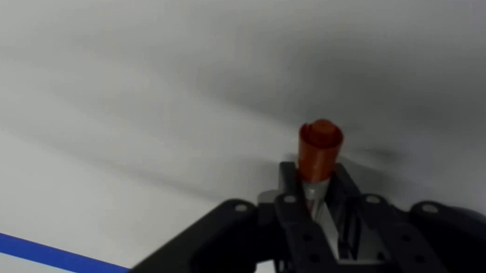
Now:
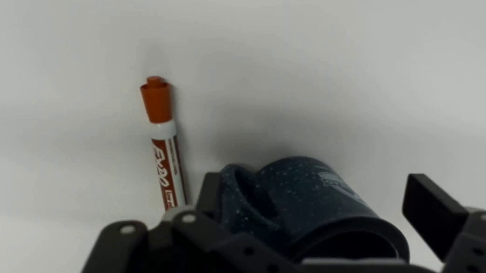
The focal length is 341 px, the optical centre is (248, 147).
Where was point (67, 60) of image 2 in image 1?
[207, 38]
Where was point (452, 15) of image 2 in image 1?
out of view
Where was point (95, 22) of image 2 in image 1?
out of view
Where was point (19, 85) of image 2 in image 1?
[144, 61]
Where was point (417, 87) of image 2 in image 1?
out of view
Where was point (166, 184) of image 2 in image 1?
hidden
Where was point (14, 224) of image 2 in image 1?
[114, 203]
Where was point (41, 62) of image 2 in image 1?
[174, 36]
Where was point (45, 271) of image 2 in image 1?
[135, 252]
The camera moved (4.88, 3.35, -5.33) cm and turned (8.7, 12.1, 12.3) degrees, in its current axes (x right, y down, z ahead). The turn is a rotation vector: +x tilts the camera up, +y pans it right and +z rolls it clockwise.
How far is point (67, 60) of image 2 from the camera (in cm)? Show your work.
Same point in image 1: (207, 38)
Lens distortion: small
Without the rotation = (207, 38) rotated by (-8.7, -12.1, -12.3) degrees = (116, 107)
Parallax in x = 116 − 67 = 49 px
Pixels from centre = 116 − 248 = -132 px
Depth = (focal length × move right − pixels from centre × move ahead) ÷ parallax = (341 × 4.88 − (-132) × (-5.33)) ÷ 49 = (1664.08 − 703.56) ÷ 49 = 960.52 ÷ 49 = 19.6 cm
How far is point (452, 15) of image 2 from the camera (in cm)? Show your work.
Same point in image 1: out of view, so can't triangulate
Depth by eye ≈ 24.0 cm
